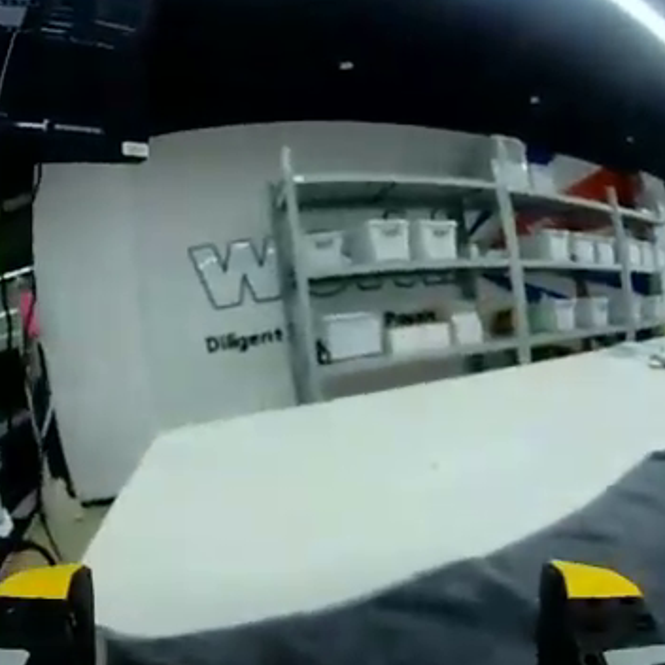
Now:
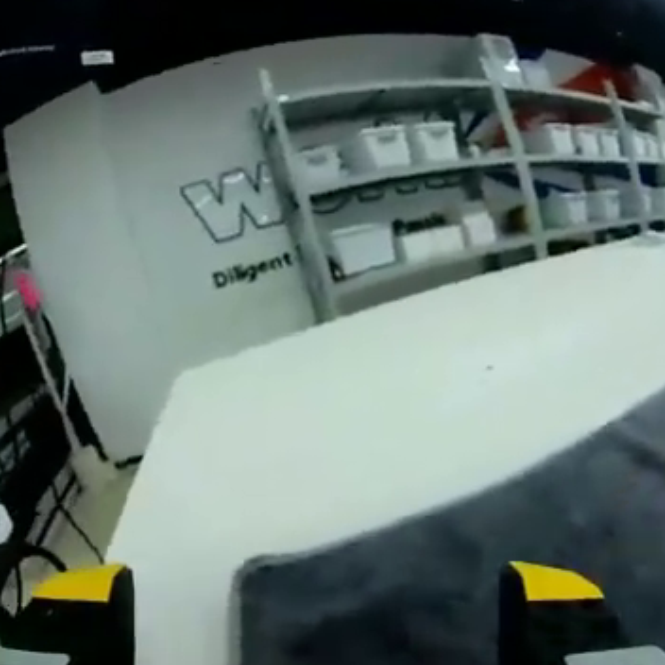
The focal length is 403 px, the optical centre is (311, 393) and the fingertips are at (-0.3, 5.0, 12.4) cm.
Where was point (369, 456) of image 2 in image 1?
[318, 530]
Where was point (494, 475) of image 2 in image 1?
[426, 558]
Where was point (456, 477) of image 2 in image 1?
[395, 558]
